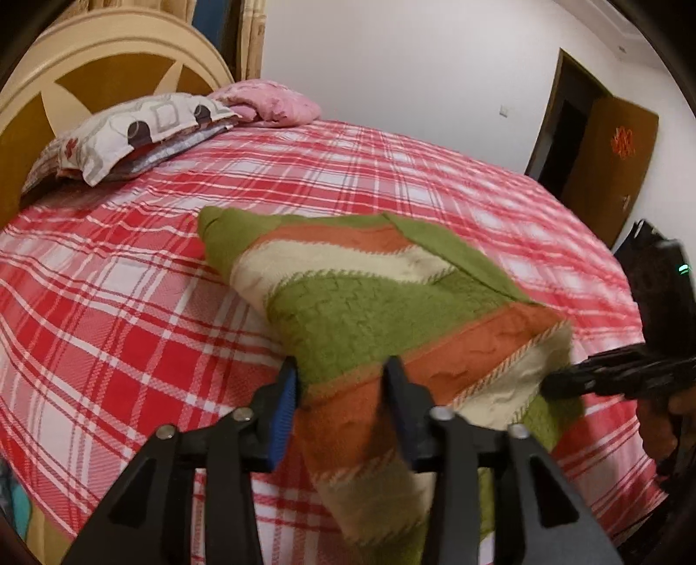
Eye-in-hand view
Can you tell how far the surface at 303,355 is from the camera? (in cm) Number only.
11.0

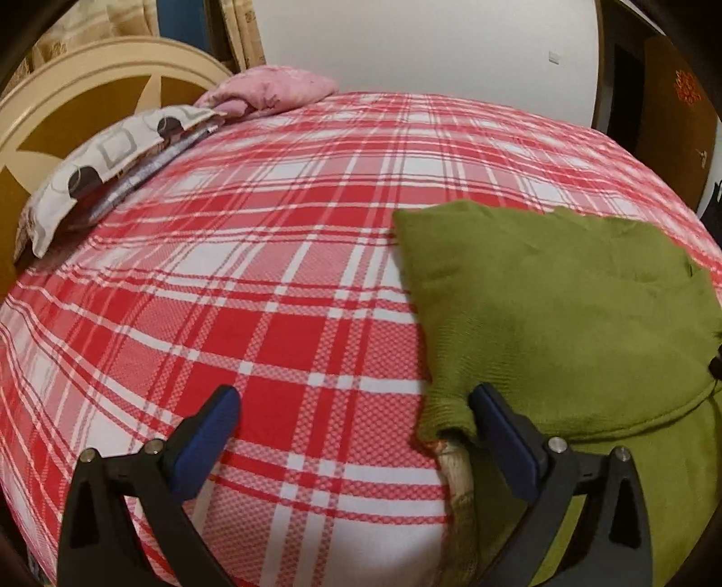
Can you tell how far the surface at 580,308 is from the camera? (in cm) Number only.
11.3

